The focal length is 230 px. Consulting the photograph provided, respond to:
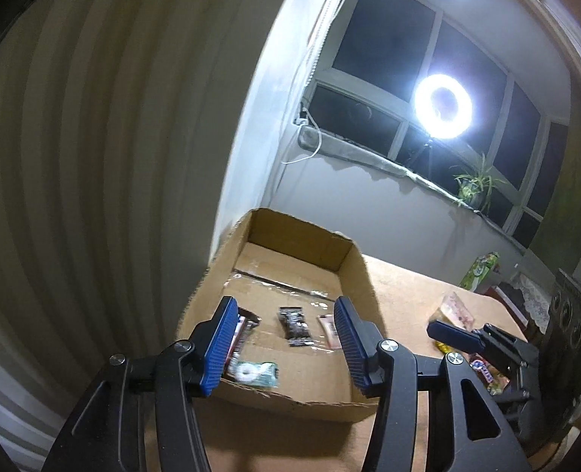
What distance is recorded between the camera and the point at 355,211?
867mm

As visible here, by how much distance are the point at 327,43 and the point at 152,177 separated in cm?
159.8

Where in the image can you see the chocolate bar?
[242, 330]

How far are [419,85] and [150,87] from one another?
3.248 ft

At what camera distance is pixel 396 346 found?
0.246ft

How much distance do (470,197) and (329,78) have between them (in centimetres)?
113.4

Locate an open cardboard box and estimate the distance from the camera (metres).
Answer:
[350, 262], 0.340 metres

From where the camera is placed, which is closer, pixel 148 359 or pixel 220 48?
pixel 148 359

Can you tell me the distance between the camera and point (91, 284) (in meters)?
0.194

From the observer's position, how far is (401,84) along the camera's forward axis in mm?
1225

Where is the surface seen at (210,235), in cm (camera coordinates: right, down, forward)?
(-6.5, 0.0, 18.1)

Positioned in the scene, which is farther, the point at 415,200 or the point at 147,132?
the point at 415,200

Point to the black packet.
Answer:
(296, 326)

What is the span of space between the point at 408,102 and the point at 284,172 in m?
1.209

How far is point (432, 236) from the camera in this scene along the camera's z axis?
89.7cm

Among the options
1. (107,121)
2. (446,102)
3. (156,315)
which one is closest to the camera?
(107,121)

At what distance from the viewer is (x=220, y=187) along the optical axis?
16.1 cm

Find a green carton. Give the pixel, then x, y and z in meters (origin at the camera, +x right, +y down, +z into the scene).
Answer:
(479, 269), at (0.992, 0.169, 0.907)

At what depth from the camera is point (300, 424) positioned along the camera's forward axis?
148 millimetres

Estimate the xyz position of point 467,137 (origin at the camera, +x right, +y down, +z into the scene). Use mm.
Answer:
(1115, -622, 1038)

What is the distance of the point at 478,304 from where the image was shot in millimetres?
461
